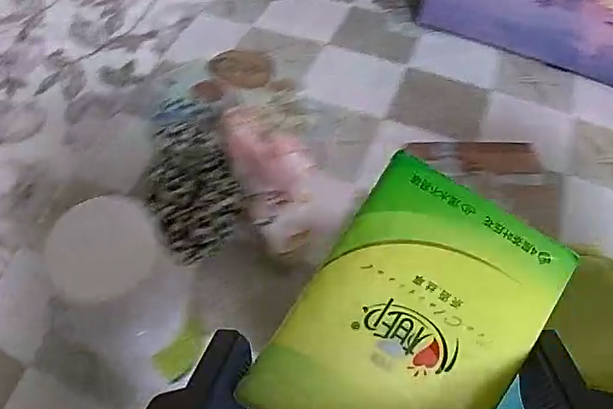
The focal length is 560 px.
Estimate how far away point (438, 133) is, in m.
0.384
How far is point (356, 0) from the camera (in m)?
0.469
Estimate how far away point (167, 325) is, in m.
0.215
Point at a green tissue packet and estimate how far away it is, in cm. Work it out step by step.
Position in the image: (390, 363)
Endpoints: (317, 273), (504, 390)
Apparent span = √((504 - 317)² + (390 - 273)²) = 221 px
Actual span ≈ 4.4 cm
Distance from the camera = focal length · actual span / apparent span = 560 · 4.4 / 221 = 11.1 cm
